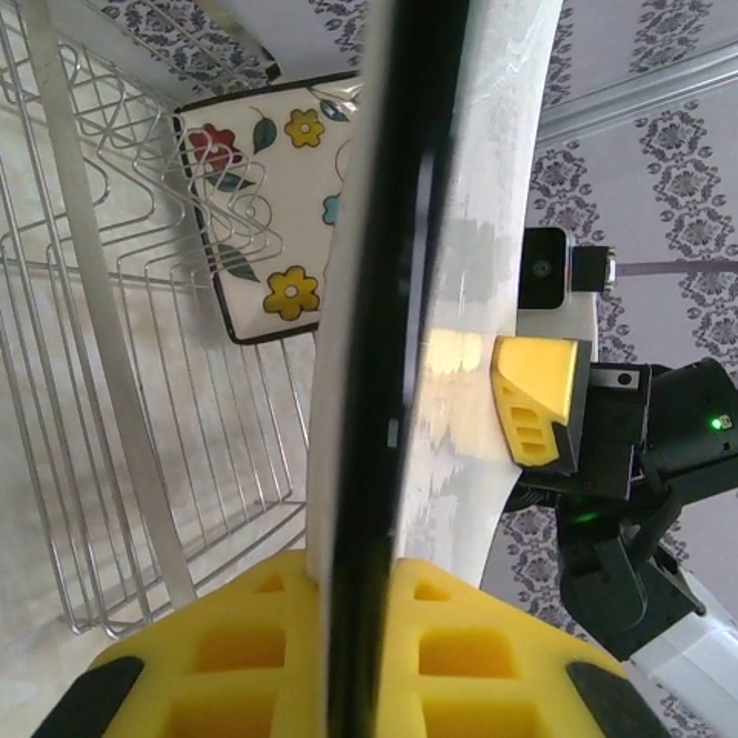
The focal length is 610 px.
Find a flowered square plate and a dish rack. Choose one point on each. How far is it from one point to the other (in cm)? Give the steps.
Flowered square plate: at (263, 149), depth ≈ 52.4 cm
Dish rack: at (223, 406), depth ≈ 53.5 cm
Difference in the image plane ≈ 22.6 cm
Depth difference = 53.5 - 52.4 = 1.1 cm
Distance = √(difference in the image plane² + depth difference²) = √(22.6² + 1.1²) = 22.6 cm
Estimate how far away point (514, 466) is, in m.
0.26
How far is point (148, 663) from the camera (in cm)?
6.3
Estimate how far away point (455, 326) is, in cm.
18.3
